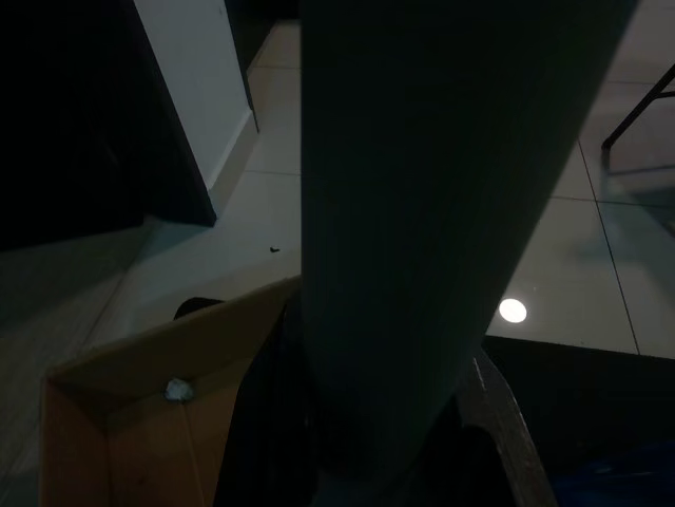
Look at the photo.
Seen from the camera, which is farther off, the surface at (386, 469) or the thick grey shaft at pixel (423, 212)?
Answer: The surface at (386, 469) lies farther out.
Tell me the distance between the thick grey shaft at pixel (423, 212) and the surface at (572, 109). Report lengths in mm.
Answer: Roughly 19 mm in a straight line.
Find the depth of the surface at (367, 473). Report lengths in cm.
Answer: Its depth is about 7.3 cm.
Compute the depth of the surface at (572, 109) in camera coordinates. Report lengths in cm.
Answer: About 4.6 cm from the camera.
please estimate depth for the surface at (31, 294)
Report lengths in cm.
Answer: That's 91.7 cm.
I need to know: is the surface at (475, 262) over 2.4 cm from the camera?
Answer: Yep.
